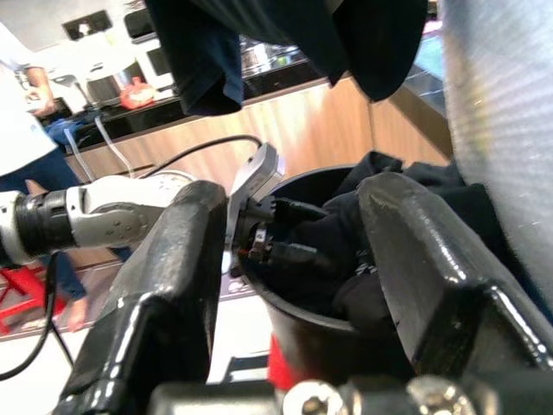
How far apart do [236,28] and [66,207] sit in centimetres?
29.5

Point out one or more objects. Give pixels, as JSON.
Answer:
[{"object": "person", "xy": [27, 148]}]

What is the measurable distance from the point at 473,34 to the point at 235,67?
374mm

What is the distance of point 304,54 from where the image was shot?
28.8 centimetres

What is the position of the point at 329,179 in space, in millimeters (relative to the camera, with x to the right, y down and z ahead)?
(75, -34, 494)

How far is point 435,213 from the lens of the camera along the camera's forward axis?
7.0cm

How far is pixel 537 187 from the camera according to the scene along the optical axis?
8.17 inches

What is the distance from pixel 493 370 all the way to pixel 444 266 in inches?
0.92

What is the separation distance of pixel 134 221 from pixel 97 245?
0.04 m

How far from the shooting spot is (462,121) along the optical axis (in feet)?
1.02

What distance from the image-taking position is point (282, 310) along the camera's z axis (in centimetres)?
29.5

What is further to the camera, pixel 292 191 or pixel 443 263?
pixel 292 191

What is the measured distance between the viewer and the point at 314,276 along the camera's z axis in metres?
0.34

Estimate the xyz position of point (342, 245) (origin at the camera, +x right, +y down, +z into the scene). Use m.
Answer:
(0.066, 0.042, 0.352)

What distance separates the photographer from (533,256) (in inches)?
9.23

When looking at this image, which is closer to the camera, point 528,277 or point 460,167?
point 528,277

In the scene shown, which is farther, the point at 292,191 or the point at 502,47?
the point at 292,191

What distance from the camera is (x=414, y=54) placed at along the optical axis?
314mm
